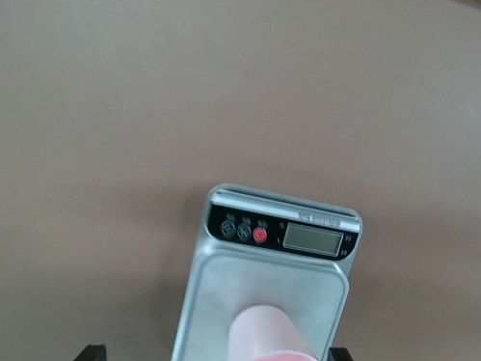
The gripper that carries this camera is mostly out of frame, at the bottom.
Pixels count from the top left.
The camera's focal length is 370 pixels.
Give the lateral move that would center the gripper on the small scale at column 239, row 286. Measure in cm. 0.8 right
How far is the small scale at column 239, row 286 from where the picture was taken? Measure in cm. 33.3
